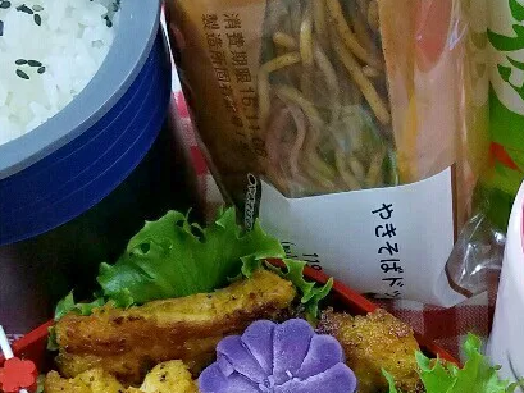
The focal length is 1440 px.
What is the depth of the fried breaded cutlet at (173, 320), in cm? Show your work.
Edges: (56, 356), (292, 303)
True span ≈ 6.8 cm
Span in the image = √((292 − 56)² + (356 − 303)²) = 242 px
Depth = focal length × true span ÷ span in the image = 1440 × 6.8 ÷ 242 = 40.5 cm
